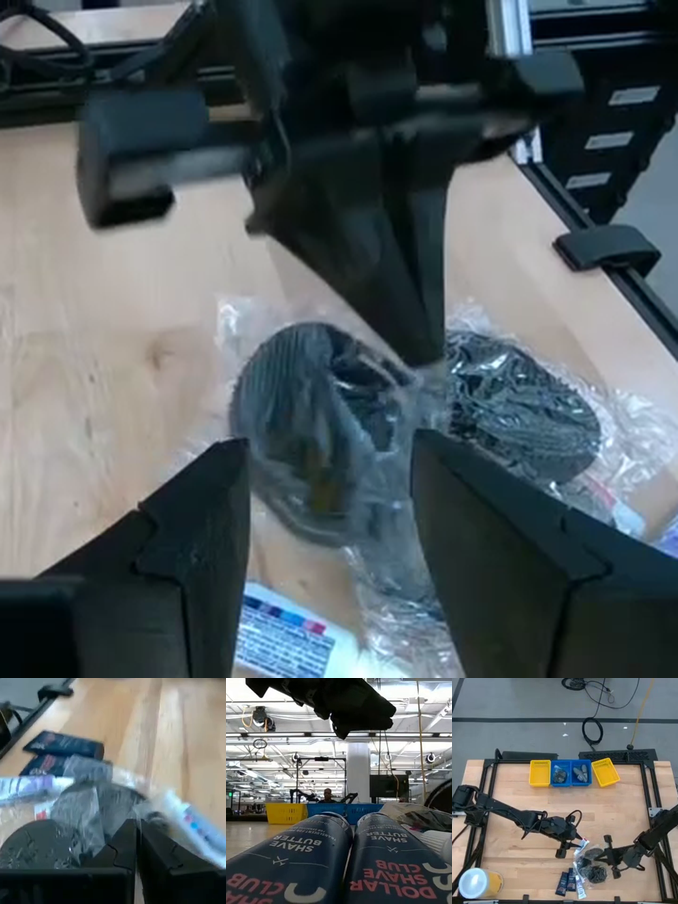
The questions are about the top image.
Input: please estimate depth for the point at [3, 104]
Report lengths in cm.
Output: 38.5 centimeters
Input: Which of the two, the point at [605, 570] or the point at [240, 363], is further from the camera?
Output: The point at [240, 363]
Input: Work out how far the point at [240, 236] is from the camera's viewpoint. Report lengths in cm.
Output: 35.4 centimeters
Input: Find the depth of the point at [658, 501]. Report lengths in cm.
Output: 27.6 centimeters
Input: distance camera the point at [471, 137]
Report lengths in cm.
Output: 20.8 centimeters
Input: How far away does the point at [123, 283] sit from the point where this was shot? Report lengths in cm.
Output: 32.0 centimeters
